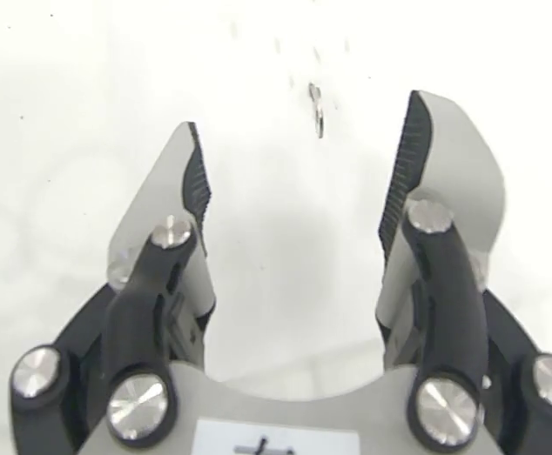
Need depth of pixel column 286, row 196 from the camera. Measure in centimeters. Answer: 17.3
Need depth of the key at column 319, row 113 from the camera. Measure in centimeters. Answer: 16.9
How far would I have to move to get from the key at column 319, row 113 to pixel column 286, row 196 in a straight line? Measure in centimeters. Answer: 3.7
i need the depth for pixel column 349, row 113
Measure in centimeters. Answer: 16.8
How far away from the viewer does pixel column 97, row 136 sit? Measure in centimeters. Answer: 18.3
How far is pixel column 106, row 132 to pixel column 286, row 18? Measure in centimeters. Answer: 9.6
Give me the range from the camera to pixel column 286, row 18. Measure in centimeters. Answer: 16.9
